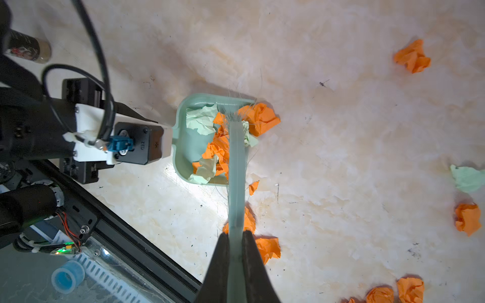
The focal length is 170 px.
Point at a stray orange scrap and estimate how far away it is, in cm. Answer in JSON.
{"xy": [410, 57], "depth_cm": 26.4}
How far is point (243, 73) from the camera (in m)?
0.294
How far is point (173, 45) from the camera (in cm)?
29.7
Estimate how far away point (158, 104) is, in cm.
30.7
